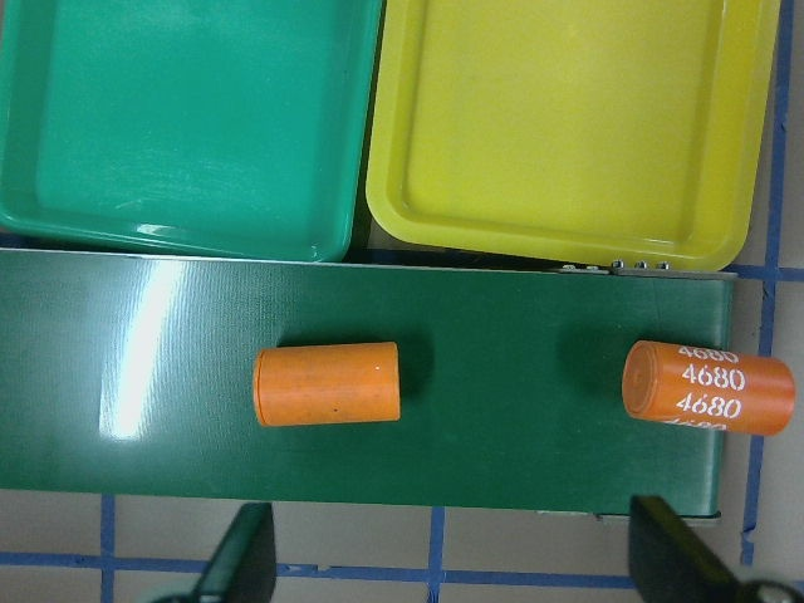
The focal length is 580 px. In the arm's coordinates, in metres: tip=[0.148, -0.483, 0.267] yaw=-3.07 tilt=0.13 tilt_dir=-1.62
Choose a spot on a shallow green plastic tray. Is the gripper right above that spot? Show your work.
Shallow green plastic tray: pixel (194, 126)
Where the gripper would land: (420, 399)
Error right in the image ≈ -0.156 m
Error up in the image ≈ 0.191 m
Image right, in the arm's axes = (cos(yaw), sin(yaw)) = (cos(-3.07), sin(-3.07)) = (-0.997, -0.072)
Image up, in the arm's axes = (-sin(yaw), cos(yaw)) = (0.072, -0.997)
Move = error right · image right + error up · image up = -0.156 · (-0.997, -0.072) + 0.191 · (0.072, -0.997) = (0.169, -0.179) m
Goal = tip + move = (0.148, -0.483) + (0.169, -0.179) = (0.317, -0.662) m
Distance to move = √(0.169² + (-0.179)²) = 0.246 m
Lined up (within 0.02 m)? 0.246 ≥ 0.02, so no
